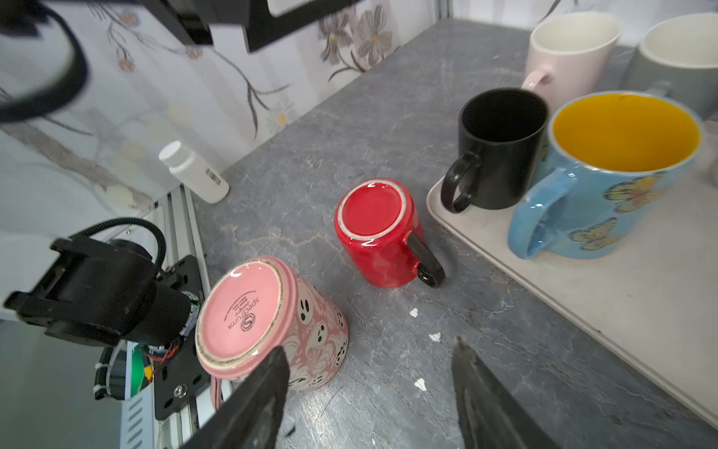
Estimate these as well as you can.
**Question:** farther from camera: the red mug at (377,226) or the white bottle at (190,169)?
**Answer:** the white bottle

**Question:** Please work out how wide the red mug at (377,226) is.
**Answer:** 75 millimeters

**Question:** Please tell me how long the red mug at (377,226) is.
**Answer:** 114 millimeters

